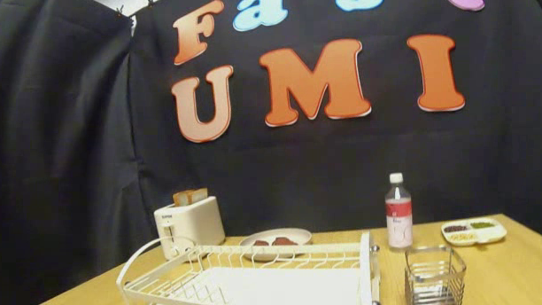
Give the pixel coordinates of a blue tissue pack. Not in this picture
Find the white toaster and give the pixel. 189,222
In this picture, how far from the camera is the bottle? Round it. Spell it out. Twenty-one inches
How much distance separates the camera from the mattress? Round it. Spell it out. No mattress visible
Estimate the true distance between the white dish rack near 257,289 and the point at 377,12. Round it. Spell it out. Thirty-nine inches
